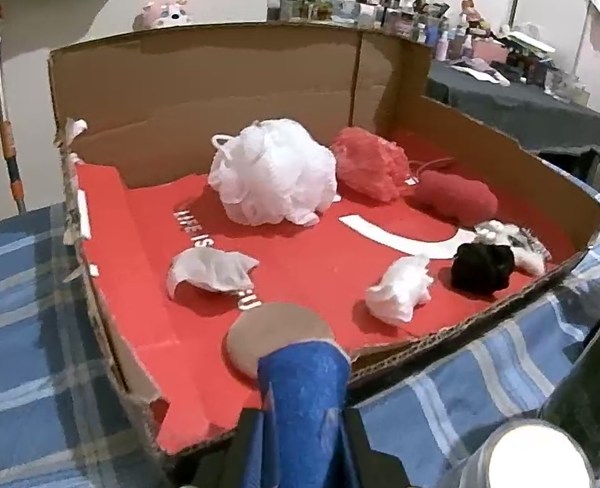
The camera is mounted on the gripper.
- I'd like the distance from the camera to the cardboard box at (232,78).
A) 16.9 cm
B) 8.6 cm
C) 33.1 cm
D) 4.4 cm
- C
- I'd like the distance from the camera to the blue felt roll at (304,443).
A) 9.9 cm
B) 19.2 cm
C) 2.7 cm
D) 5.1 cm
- A
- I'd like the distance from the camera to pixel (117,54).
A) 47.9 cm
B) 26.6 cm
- B
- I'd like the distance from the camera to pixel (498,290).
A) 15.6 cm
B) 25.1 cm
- B
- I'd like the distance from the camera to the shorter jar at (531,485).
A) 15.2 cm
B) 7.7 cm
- B
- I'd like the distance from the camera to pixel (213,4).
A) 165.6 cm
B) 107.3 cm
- B
